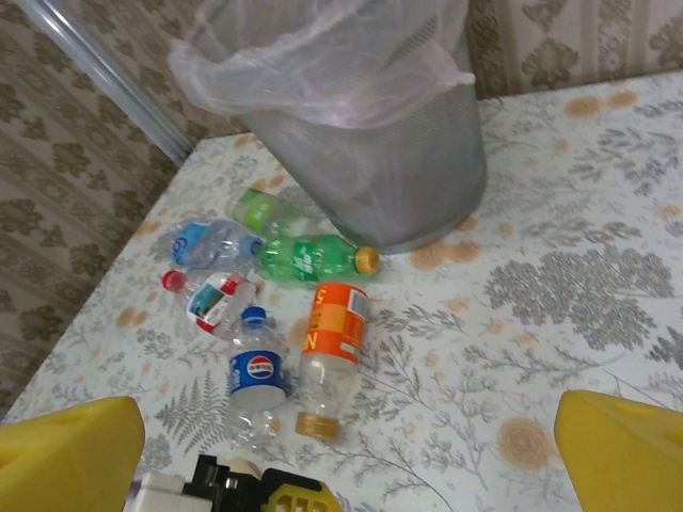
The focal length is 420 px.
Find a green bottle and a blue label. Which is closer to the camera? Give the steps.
Green bottle: at (321, 256), depth ≈ 47.9 cm
Blue label: at (257, 367), depth ≈ 42.9 cm
Compare the depths: 42.9 < 47.9
Closer to the camera: blue label
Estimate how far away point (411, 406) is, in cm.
39.1
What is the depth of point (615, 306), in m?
0.36
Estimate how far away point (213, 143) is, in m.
0.91
